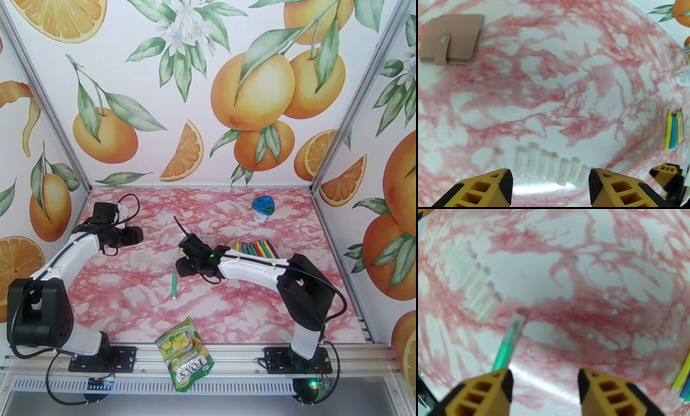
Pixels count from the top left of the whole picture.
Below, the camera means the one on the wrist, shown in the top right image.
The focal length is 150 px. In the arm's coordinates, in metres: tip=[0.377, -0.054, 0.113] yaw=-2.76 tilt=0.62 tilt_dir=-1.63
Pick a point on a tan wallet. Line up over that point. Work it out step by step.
Tan wallet: at (452, 39)
Spot straight below the gripper: (529, 146)
Gap right in the image ≈ -0.120 m
Gap up in the image ≈ 0.143 m
Image right, in the arm's axes = (cos(yaw), sin(yaw)) = (cos(-2.76), sin(-2.76)) = (-0.928, -0.372)
Image up, in the arm's axes = (-sin(yaw), cos(yaw)) = (0.372, -0.928)
Move = gap right × image right + gap up × image up = -0.120 × (-0.928, -0.372) + 0.143 × (0.372, -0.928) = (0.165, -0.088) m
Goal = tip + move = (0.377, -0.054) + (0.165, -0.088) = (0.542, -0.142) m
Length of the move = √(0.165² + (-0.088)²) = 0.187 m
Lined up to begin with (within 0.02 m)? 0.187 ≥ 0.02, so no
